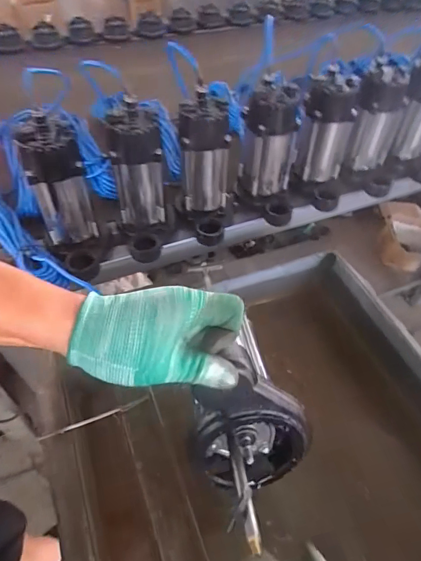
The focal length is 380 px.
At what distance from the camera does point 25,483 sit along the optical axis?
1176 millimetres

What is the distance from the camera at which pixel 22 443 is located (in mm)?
1234

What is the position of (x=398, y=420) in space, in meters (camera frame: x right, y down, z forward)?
(0.390, 0.291, 0.791)

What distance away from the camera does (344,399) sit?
0.837 metres

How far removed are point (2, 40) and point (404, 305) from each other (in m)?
1.806

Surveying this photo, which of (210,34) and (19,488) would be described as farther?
(210,34)

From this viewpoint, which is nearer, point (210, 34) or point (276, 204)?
point (276, 204)

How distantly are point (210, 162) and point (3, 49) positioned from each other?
1.034 m

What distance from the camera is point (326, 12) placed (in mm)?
1593

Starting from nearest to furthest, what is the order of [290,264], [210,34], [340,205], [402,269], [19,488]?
[290,264] → [340,205] → [19,488] → [210,34] → [402,269]

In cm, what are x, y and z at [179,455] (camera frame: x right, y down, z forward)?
(-4.0, 22.5, 49.0)

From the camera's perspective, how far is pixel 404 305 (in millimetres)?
1629

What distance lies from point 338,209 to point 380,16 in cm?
132.0

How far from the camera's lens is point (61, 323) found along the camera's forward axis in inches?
10.98

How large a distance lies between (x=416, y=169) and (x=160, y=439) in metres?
0.823

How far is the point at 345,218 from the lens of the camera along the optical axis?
1898 millimetres

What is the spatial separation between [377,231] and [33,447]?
1674mm

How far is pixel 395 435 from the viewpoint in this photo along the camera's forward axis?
784 mm

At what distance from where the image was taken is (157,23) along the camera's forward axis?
55.30 inches

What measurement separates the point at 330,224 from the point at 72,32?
138.3 centimetres

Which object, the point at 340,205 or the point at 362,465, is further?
the point at 340,205

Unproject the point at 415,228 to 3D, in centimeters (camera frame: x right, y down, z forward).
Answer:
(93.5, -23.5, 174.2)

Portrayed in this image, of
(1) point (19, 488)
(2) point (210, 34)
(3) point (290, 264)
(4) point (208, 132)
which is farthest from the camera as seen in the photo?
(2) point (210, 34)
